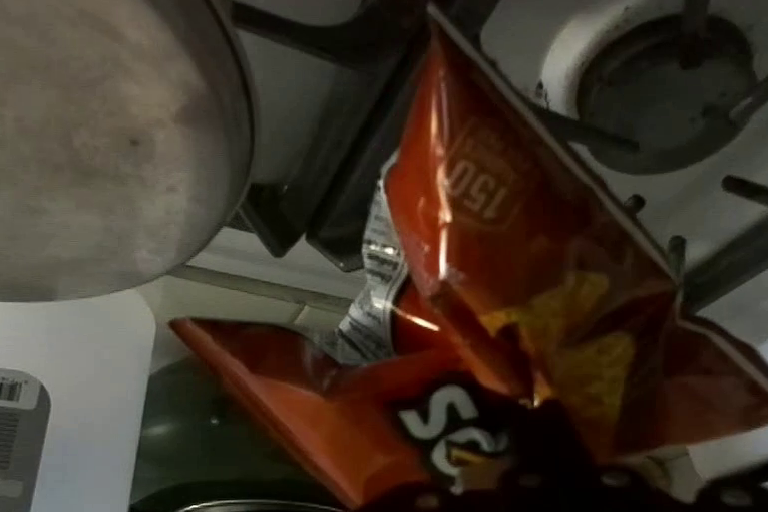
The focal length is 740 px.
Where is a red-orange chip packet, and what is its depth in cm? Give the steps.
Pixel: (547, 284)
Edges: (462, 354), (620, 205)
Apparent size = √((620 − 462)² + (354 − 205)²) = 217 px
Physical size ≈ 4.6 cm
Distance = focal length × physical size ÷ apparent size = 740 × 4.6 ÷ 217 = 15.7 cm
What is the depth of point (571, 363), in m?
0.156
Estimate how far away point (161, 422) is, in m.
0.422
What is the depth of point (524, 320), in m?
0.153
